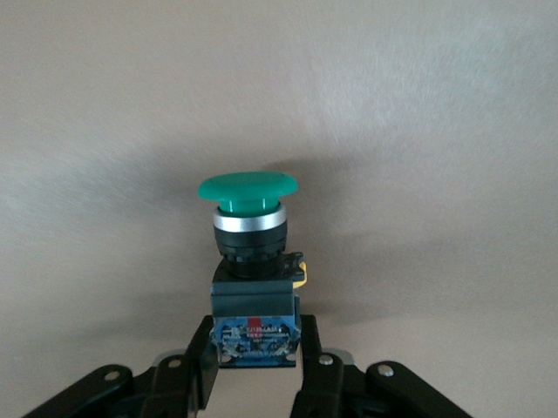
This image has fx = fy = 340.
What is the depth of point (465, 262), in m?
0.160
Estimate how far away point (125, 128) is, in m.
0.158
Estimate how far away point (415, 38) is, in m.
0.140
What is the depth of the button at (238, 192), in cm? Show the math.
Real size ≈ 3.8 cm
Edges: (198, 195), (296, 189)
Size in pixels = √((296 − 198)² + (195 − 189)²) = 98 px
Distance = focal length × real size ÷ size in pixels = 340 × 3.8 ÷ 98 = 13.2 cm
